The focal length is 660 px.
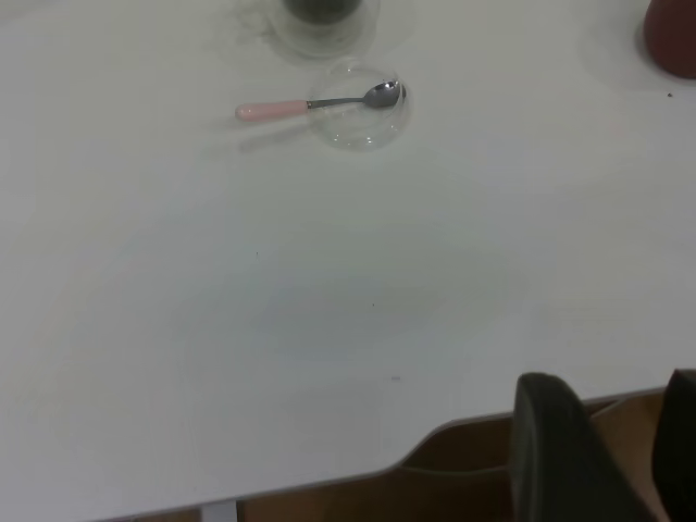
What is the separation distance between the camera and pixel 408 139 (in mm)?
563

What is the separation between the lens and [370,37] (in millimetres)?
610

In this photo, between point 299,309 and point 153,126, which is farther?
point 153,126

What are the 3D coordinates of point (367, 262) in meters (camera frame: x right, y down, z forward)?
(0.009, -0.005, 0.517)

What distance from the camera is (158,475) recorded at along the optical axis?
0.46 metres

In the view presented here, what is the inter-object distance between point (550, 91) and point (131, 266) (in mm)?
378

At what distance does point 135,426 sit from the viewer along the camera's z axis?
470 millimetres

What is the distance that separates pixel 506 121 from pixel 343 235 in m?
0.17

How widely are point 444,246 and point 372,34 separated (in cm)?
22.4

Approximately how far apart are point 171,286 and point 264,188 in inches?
4.33

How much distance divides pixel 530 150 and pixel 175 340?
32.1cm

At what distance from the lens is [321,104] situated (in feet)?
1.90

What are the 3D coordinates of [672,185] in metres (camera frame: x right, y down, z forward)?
(0.251, -0.066, 0.534)

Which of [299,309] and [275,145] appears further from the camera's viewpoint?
[275,145]

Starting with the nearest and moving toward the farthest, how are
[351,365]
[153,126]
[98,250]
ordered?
[351,365]
[98,250]
[153,126]

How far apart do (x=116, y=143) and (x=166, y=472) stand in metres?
0.28

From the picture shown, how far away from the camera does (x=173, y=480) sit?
1.489ft

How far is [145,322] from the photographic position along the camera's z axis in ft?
1.65

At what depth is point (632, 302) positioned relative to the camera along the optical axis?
1.621 feet

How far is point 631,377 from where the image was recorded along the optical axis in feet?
1.54

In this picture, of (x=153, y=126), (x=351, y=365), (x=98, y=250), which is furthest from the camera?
(x=153, y=126)

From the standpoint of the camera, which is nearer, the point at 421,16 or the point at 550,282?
the point at 550,282

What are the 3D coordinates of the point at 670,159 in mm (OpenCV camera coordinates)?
(254, -89, 543)
